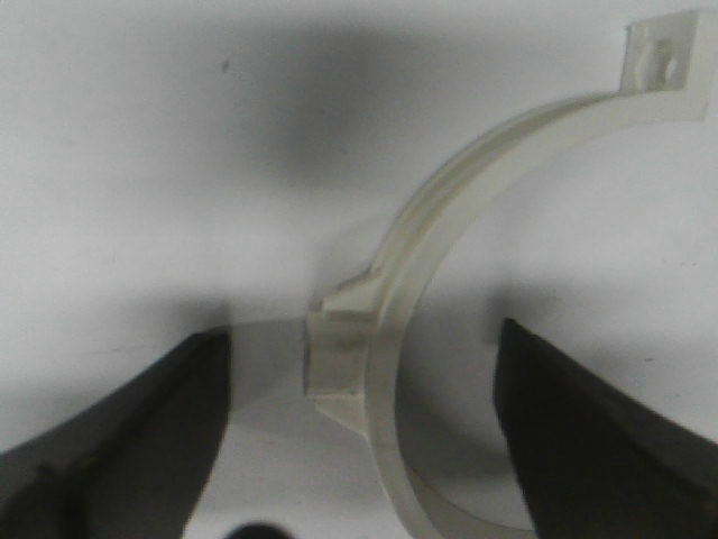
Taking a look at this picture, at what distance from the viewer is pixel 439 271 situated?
12.5 cm

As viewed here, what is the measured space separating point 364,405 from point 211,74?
0.240 ft

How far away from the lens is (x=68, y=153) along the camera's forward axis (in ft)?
0.354

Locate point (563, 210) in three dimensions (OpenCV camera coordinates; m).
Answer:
(0.047, -0.008, 0.127)

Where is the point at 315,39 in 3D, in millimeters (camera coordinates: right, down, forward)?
(-9, -41, 110)

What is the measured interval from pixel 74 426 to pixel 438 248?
67 millimetres

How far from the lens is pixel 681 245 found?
13.5cm

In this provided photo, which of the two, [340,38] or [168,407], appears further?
[340,38]

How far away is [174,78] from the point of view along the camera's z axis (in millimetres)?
108

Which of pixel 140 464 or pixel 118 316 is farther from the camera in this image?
pixel 118 316

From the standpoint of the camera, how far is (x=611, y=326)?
0.448 ft

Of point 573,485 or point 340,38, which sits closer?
point 573,485

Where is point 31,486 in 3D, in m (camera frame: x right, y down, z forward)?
(-0.036, 0.027, 0.061)

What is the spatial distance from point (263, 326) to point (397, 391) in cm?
3.5

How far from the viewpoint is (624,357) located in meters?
0.139

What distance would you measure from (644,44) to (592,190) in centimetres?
3.2

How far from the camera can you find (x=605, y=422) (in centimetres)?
8.3

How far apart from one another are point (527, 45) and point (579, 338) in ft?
0.230

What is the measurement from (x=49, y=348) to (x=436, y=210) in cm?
8.5

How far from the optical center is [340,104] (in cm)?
11.4

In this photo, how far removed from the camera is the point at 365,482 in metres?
0.134
